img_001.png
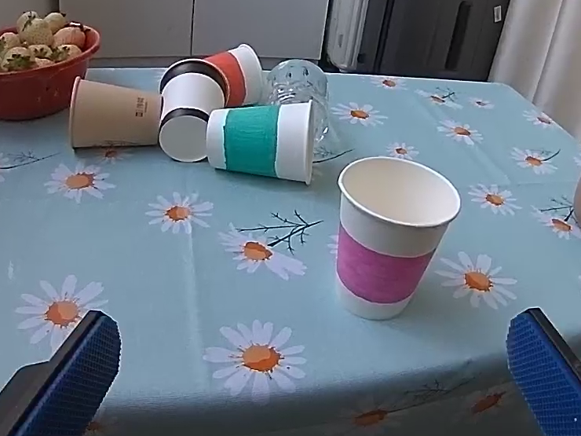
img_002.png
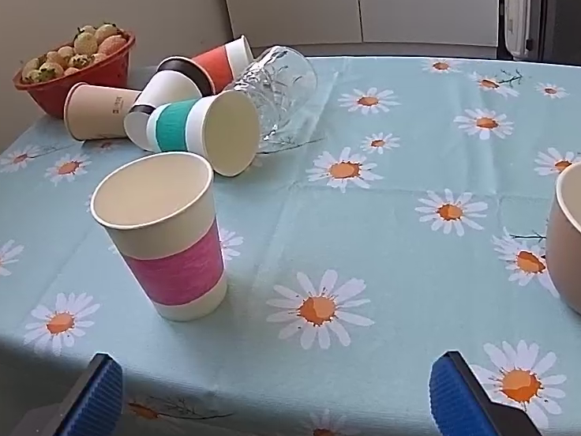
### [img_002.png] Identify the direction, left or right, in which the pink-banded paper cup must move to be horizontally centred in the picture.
Right.

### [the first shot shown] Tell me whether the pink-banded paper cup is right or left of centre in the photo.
Right.

